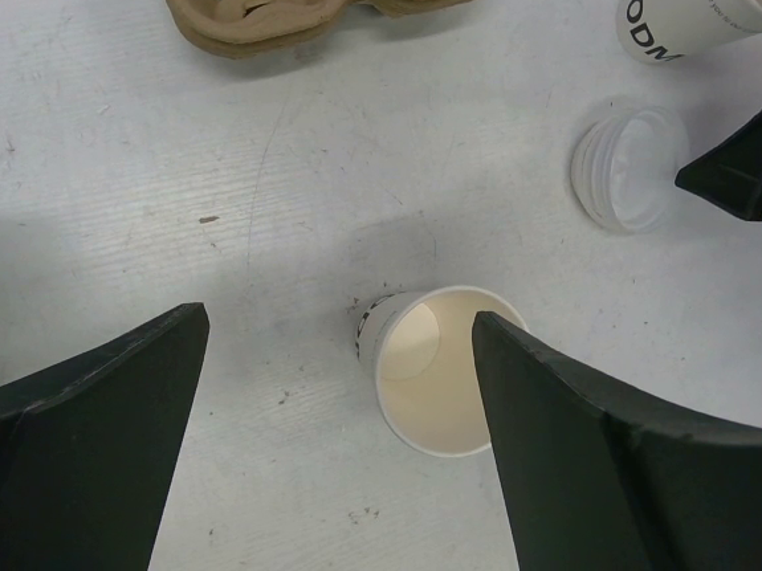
1. What lateral offset do the fingertips have to make up to be aligned with the round whitish lid at x=630, y=159?
20.9 cm right
2. Robot, how far forward along the gripper's pointing direction is the round whitish lid at x=630, y=159 from your fingertips?
22.6 cm
